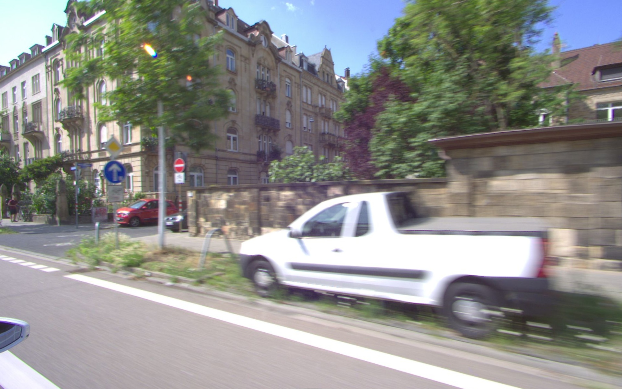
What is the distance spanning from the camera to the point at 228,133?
98.0 feet

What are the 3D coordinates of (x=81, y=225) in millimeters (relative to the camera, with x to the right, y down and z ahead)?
(-13329, 1377, 18467)

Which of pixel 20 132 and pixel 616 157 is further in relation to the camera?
pixel 20 132

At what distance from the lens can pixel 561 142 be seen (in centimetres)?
619

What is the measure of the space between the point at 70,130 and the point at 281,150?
20446mm

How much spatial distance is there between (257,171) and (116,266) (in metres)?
26.0

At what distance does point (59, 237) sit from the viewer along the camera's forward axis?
1341 centimetres

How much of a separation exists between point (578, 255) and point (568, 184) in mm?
1324

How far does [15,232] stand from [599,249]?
71.0ft

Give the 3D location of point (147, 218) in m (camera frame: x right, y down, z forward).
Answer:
(-9.93, 1.08, 19.23)

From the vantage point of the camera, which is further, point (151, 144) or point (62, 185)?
point (151, 144)

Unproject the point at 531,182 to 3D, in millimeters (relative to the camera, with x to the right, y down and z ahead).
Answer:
(4464, -345, 6440)

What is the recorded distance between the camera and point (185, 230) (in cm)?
1594

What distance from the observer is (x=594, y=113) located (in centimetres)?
2541

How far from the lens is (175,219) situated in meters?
14.9

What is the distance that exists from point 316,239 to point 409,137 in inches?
318

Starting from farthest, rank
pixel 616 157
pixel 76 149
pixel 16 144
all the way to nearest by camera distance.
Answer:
1. pixel 16 144
2. pixel 76 149
3. pixel 616 157

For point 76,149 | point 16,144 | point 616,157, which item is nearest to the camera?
point 616,157

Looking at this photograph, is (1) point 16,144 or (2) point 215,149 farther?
(1) point 16,144

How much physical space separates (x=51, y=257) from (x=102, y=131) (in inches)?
937

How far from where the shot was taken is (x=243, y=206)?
1073 centimetres

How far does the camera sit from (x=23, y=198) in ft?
82.9

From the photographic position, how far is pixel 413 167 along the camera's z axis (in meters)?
9.83
